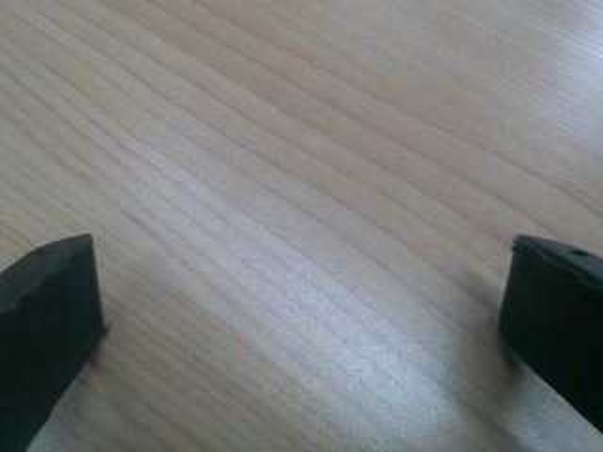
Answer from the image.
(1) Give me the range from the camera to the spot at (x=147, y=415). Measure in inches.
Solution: 3.4 inches.
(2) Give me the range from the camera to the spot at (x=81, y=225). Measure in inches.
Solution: 4.0 inches.
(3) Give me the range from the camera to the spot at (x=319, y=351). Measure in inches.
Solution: 3.7 inches.
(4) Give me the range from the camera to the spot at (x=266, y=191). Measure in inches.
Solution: 4.4 inches.
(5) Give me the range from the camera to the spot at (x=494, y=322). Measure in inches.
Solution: 4.0 inches.
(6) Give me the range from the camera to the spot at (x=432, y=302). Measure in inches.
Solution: 4.0 inches.
